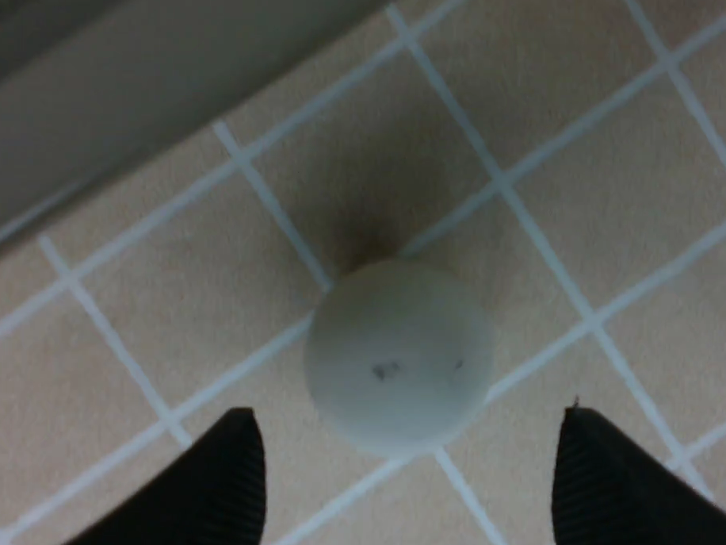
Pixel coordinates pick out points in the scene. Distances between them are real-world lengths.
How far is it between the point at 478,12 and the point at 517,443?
10.2 cm

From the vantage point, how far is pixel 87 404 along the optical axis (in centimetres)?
17.1

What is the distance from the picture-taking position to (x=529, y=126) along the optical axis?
0.168 meters

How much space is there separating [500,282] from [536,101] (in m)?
0.043

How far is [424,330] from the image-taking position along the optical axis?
5.19 inches

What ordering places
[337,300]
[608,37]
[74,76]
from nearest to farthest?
[74,76] → [337,300] → [608,37]

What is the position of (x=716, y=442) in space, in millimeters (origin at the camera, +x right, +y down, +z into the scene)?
(86, 41, 170)

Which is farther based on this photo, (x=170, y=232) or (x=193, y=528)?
(x=170, y=232)

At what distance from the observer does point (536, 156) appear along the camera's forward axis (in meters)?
0.168

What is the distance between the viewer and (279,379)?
6.71 inches

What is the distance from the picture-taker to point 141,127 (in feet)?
0.258

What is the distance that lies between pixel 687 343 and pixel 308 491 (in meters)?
0.098

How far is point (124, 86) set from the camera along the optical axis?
0.256 feet

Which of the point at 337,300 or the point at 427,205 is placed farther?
the point at 427,205

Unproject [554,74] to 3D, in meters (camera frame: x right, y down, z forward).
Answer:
(0.045, -0.047, 0.167)

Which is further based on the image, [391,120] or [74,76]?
[391,120]

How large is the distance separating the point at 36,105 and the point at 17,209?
11 millimetres

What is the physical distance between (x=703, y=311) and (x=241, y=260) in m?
0.111

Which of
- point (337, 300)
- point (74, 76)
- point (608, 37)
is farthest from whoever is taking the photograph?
point (608, 37)

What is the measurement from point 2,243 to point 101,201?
9.1 cm

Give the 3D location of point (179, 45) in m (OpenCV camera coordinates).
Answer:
(-0.019, -0.024, 0.078)

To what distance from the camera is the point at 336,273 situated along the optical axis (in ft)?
0.555

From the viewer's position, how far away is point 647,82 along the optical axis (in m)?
0.167
